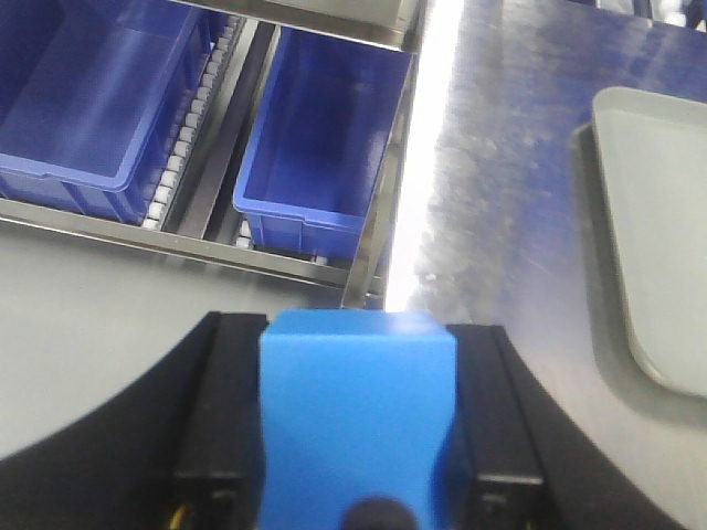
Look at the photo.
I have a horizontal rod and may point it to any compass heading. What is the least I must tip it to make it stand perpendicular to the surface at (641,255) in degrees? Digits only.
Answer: 88
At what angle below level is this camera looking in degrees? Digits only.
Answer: 58
